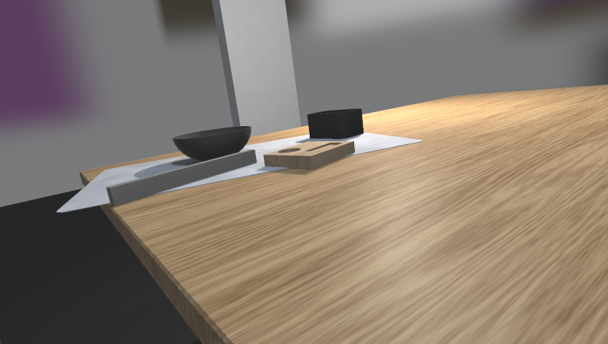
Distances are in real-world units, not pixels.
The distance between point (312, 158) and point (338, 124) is 0.270 metres.
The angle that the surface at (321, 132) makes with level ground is 90 degrees.
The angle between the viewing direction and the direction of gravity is 77 degrees.
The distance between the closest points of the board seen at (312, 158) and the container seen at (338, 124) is 0.131 metres.
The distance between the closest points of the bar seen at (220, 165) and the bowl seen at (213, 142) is 0.063 metres.
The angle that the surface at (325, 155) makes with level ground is 89 degrees.
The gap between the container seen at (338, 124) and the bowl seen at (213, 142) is 0.146 metres.
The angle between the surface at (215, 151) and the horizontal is 49 degrees.
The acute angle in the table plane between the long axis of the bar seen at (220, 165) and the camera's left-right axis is 48 degrees.
